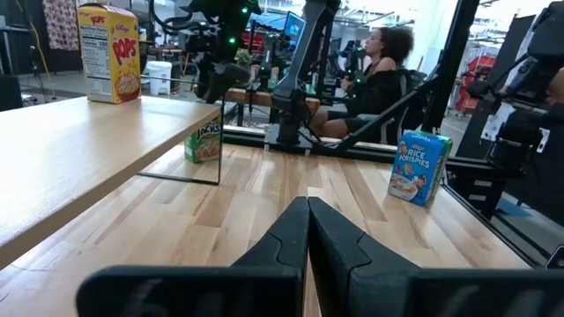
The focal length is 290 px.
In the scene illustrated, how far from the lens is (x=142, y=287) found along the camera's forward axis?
0.035 metres

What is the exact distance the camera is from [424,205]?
1.814 feet

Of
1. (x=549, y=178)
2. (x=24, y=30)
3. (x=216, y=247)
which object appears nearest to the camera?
(x=216, y=247)

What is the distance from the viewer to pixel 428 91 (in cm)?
71.3

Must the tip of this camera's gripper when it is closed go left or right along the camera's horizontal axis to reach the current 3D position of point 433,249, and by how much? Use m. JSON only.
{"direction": "right", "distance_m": 0.211}

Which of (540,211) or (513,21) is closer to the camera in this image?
(540,211)

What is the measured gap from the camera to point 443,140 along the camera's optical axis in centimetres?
50.8

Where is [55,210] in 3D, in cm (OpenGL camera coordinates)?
(-12.6, -2.8, -15.6)

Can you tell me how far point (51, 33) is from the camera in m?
3.598

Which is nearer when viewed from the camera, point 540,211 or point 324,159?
point 324,159

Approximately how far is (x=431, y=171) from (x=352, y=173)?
18.4 cm

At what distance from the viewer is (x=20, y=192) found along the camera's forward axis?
0.544 feet

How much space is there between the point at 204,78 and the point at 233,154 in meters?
0.215

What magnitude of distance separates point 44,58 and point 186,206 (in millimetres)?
4366

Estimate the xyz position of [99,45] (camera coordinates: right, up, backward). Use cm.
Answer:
(-24.8, 15.5, -37.8)

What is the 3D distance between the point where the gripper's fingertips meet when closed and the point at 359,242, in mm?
41

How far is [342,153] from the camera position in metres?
0.774

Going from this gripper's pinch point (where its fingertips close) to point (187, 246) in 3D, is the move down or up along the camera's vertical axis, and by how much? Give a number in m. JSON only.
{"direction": "down", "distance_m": 0.091}

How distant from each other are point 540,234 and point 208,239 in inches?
122.24

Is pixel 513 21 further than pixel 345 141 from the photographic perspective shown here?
Yes

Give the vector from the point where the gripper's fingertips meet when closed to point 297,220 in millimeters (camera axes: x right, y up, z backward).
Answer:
(-6, 2, 27)

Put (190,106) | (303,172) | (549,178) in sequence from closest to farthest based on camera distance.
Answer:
(190,106) < (303,172) < (549,178)

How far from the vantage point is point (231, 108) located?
1772 millimetres

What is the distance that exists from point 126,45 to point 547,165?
3481mm

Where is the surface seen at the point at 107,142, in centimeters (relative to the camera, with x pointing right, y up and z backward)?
(-16.3, 1.7, -26.2)

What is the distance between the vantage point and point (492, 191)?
76.9 centimetres

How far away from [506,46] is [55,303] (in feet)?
14.206
